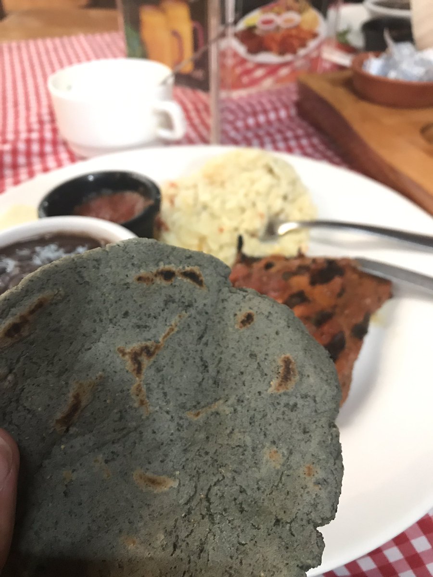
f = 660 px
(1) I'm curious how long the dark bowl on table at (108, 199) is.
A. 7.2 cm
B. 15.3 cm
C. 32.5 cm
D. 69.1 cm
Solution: A.
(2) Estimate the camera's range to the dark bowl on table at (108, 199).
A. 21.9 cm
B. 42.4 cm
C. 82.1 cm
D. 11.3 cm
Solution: B.
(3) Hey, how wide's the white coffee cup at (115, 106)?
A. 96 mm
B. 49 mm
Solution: A.
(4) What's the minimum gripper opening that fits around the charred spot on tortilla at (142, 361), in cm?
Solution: 1.3 cm
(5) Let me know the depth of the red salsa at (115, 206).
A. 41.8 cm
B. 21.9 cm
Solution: A.
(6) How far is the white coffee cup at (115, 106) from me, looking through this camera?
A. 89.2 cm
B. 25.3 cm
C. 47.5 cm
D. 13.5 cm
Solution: C.
